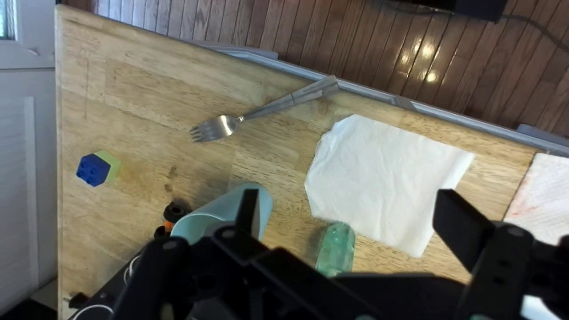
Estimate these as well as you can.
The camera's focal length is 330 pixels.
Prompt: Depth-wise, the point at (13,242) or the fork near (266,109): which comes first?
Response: the fork near (266,109)

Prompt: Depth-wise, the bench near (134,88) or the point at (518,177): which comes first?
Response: the point at (518,177)

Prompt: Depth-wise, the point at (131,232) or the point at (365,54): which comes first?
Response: the point at (131,232)

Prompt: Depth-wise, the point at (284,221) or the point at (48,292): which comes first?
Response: the point at (284,221)

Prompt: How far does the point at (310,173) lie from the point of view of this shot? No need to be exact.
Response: 41 cm

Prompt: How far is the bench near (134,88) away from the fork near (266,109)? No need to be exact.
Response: 19 cm

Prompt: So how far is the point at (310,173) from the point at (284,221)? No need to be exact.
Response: 8 cm

